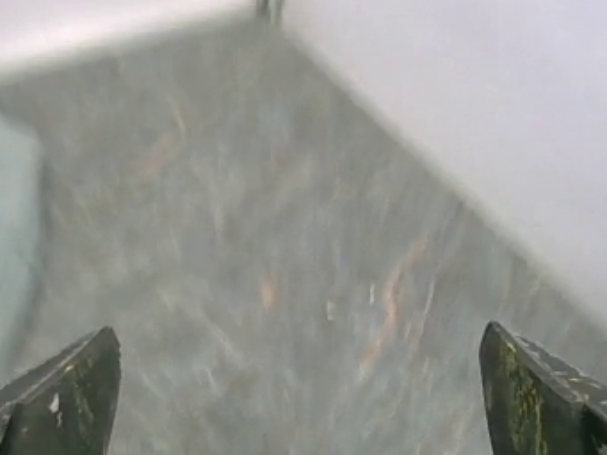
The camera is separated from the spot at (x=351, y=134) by 76.6 cm.
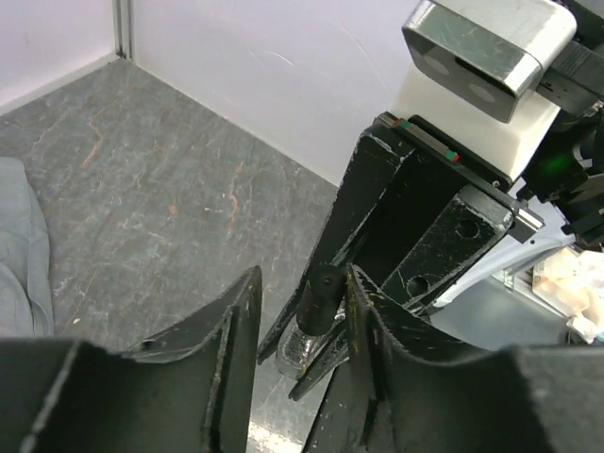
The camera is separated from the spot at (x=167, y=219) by 62.6 cm.
